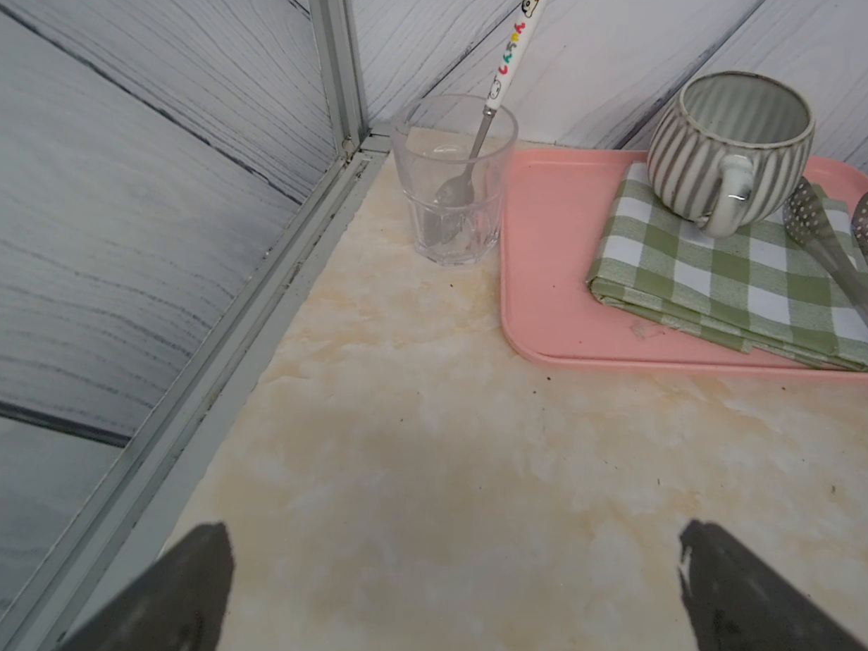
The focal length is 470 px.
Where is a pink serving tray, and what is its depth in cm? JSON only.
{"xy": [547, 231], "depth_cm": 36.8}
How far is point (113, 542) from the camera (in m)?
0.24
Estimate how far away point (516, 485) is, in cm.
24.1
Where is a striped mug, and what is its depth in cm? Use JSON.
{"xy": [730, 143], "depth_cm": 30.1}
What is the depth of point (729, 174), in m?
0.30
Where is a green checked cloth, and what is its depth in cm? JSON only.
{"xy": [716, 276], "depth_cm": 31.8}
